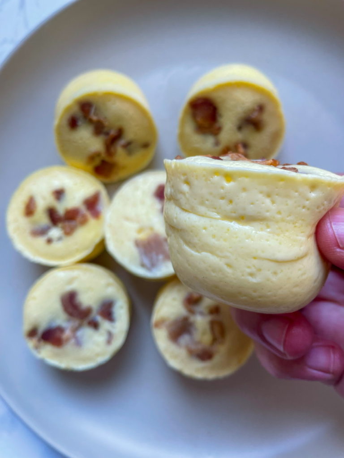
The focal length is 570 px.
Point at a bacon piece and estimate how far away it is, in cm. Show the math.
Position in the image: (205, 115)
Edges: (197, 97), (213, 134)
Span in the image = √((213 - 197)² + (134 - 97)²) = 40 px
True span ≈ 1.8 cm
Depth = focal length × true span / span in the image = 570 × 1.8 / 40 = 25.6 cm
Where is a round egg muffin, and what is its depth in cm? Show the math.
Position in the image: (105, 126)
Edges: (80, 74), (129, 175)
Span in the image = √((129 - 80)² + (175 - 74)²) = 112 px
True span ≈ 5.0 cm
Depth = focal length × true span / span in the image = 570 × 5.0 / 112 = 25.4 cm
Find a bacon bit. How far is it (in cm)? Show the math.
Position in the image: (152, 251)
Edges: (150, 270), (155, 232)
Span in the image = √((155 - 150)² + (270 - 232)²) = 38 px
True span ≈ 1.7 cm
Depth = focal length × true span / span in the image = 570 × 1.7 / 38 = 25.5 cm
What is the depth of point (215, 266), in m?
0.17
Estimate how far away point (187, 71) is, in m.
0.27
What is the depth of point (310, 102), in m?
0.27
